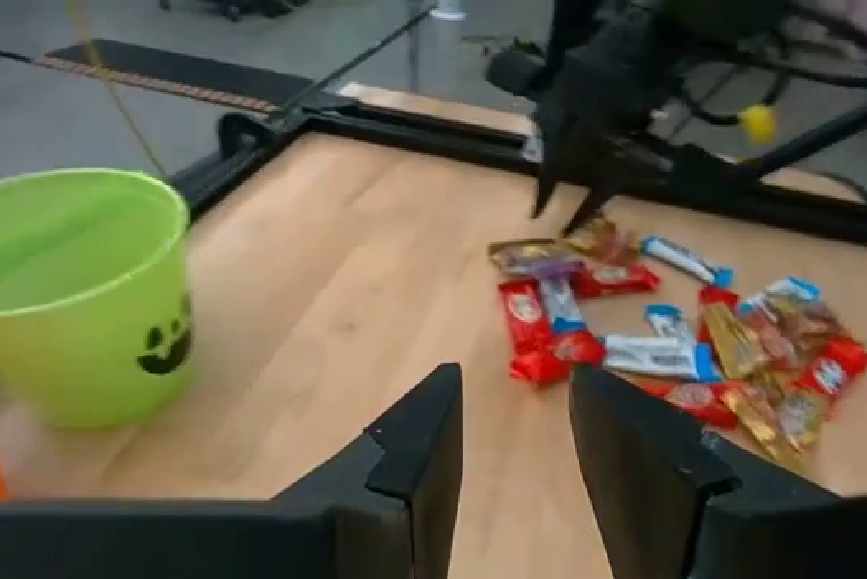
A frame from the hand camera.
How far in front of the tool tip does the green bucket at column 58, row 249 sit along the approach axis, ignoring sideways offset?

Around 10.2 in.

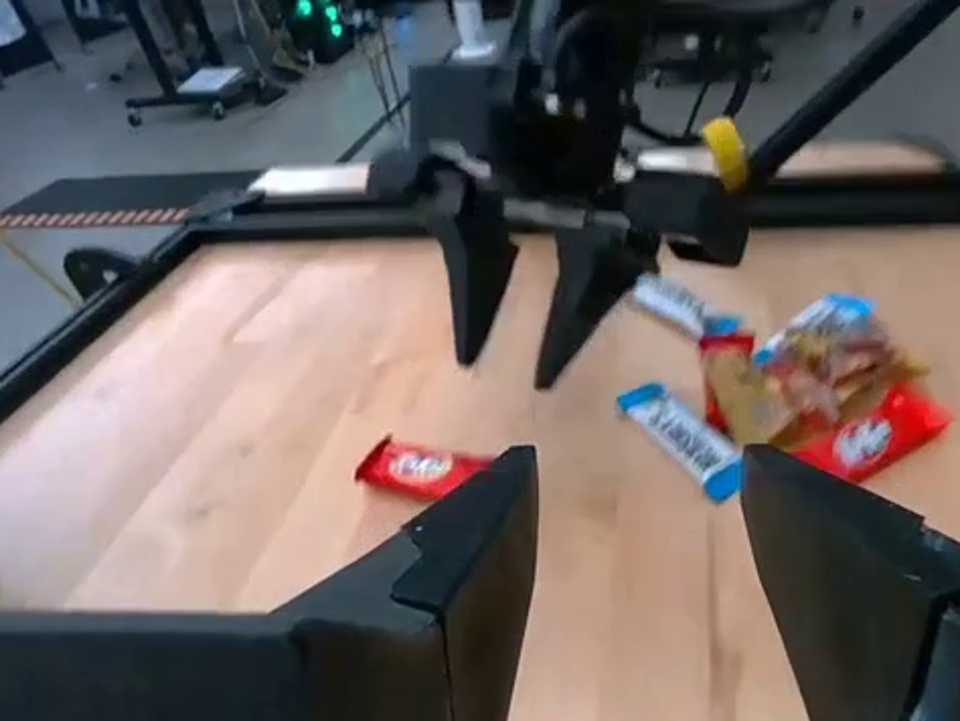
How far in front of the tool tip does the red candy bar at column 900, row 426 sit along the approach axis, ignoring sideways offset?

Around 9.2 in.

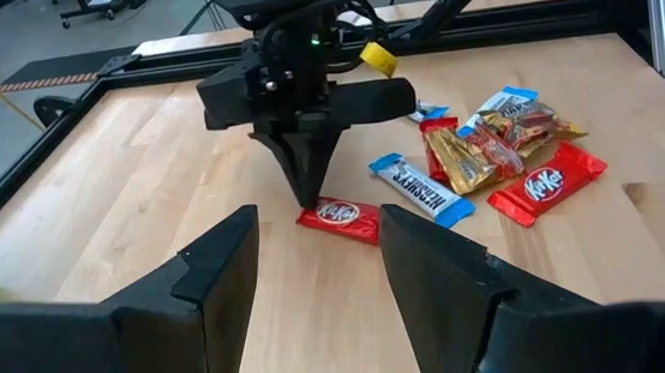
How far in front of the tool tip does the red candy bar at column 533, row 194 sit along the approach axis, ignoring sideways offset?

Around 7.2 in.

